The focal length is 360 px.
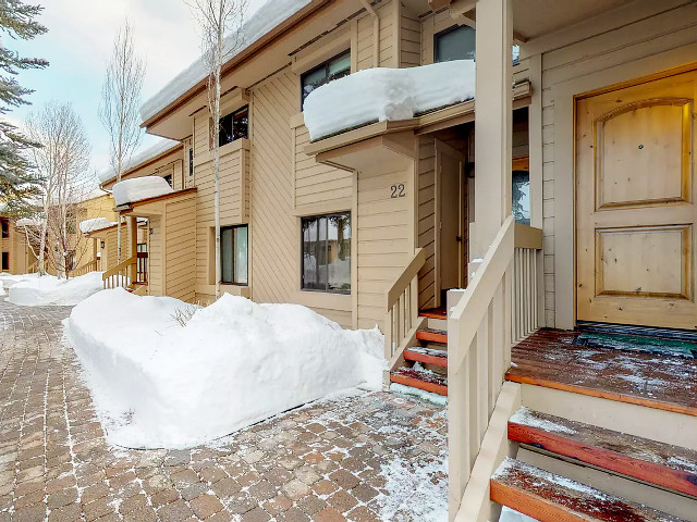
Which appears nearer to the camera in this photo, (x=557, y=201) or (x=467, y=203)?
(x=557, y=201)

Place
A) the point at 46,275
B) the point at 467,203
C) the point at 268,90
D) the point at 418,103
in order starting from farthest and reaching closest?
the point at 46,275, the point at 268,90, the point at 467,203, the point at 418,103

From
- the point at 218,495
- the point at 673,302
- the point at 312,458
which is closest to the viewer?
the point at 218,495

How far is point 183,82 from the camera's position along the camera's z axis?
8.79 meters

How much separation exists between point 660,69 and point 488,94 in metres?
1.87

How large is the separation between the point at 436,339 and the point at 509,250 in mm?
2033

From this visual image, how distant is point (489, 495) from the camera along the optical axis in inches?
70.1

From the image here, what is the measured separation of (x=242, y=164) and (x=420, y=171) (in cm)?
477

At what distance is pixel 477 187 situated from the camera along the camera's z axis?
2430 millimetres

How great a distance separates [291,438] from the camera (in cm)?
289

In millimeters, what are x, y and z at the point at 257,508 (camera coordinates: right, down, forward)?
(-515, 1404, 2066)

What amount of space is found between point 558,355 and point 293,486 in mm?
2076

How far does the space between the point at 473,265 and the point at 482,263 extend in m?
0.46

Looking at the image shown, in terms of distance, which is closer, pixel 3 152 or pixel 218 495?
pixel 218 495

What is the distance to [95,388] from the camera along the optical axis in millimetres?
4129

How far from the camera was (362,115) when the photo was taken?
431cm

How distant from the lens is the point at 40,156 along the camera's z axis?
13836 millimetres

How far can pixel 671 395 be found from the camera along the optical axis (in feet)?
6.12

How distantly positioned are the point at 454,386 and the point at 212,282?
838 cm

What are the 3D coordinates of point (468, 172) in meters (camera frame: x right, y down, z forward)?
(1.76, -1.30, 5.34)

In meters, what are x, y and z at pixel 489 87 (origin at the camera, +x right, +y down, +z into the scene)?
(0.92, -1.13, 2.37)

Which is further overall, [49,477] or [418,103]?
[418,103]

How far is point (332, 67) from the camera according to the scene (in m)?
6.27
